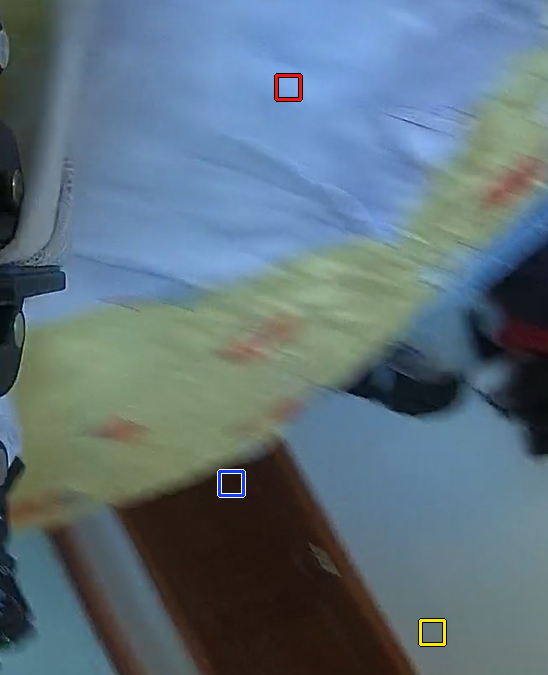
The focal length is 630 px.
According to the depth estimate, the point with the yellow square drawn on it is 2.31 m from the camera.
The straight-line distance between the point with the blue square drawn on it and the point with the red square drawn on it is 2.48 m.
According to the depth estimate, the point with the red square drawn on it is 0.30 m from the camera.
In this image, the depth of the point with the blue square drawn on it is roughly 2.65 m.
